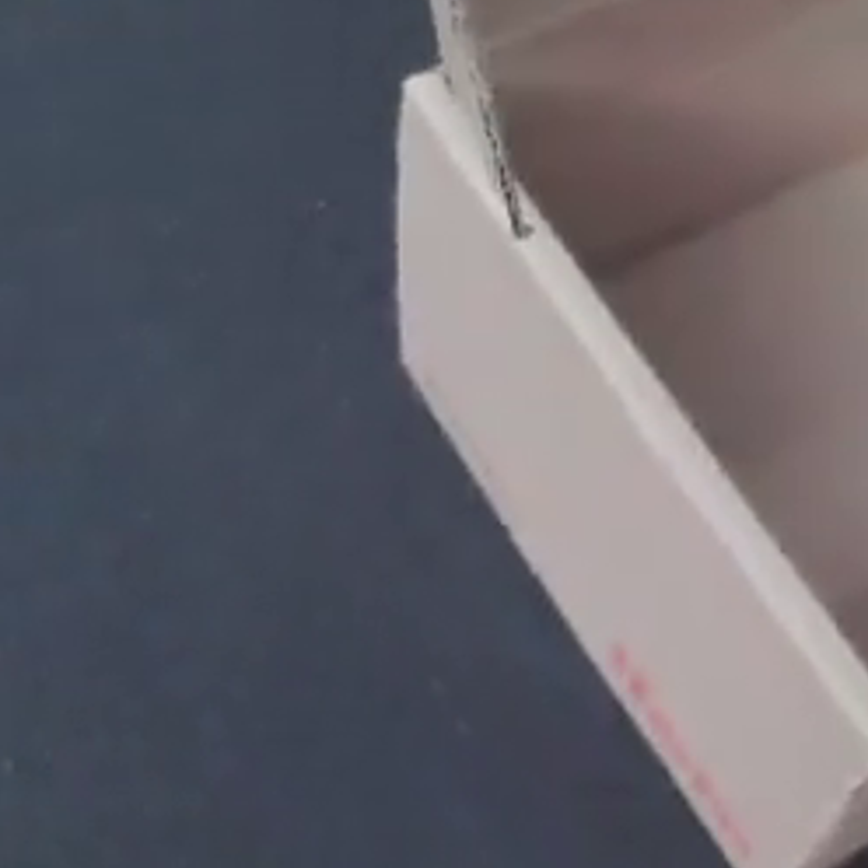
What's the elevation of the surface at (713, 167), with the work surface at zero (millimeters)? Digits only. 24
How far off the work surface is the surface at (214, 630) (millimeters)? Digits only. 0
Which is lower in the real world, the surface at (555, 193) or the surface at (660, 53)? surface at (555, 193)
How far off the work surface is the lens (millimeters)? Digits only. 329
